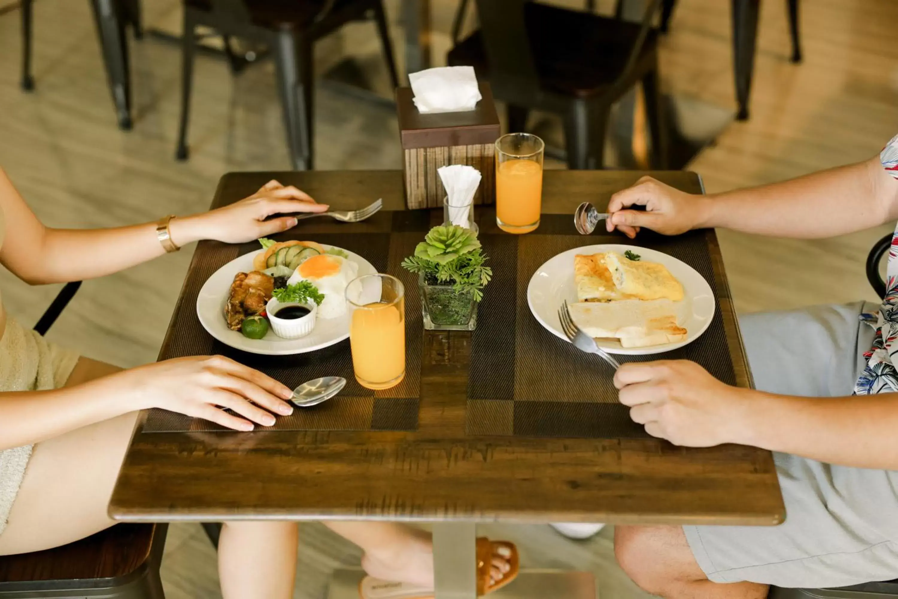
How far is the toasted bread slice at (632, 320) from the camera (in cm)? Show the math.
Edges: (563, 305), (685, 339)
Physical size ≈ 18.2 cm
Apparent size = √((685 - 563)² + (339 - 305)²) = 127 px
Focal length ≈ 910 px
Depth = focal length × physical size / apparent size = 910 × 18.2 / 127 = 130.4 cm
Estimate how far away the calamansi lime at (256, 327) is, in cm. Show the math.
Edges: (240, 326), (269, 326)
Physical size ≈ 4.1 cm
Apparent size = 269 - 240 = 29 px
Depth = focal length × physical size / apparent size = 910 × 4.1 / 29 = 128.7 cm
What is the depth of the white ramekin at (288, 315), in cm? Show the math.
Edges: (265, 310), (317, 310)
Physical size ≈ 7.4 cm
Apparent size = 317 - 265 = 52 px
Depth = focal length × physical size / apparent size = 910 × 7.4 / 52 = 129.5 cm
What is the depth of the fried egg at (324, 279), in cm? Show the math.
Edges: (287, 282), (345, 299)
Physical size ≈ 9.0 cm
Apparent size = √((345 - 287)² + (299 - 282)²) = 60 px
Depth = focal length × physical size / apparent size = 910 × 9.0 / 60 = 136.5 cm
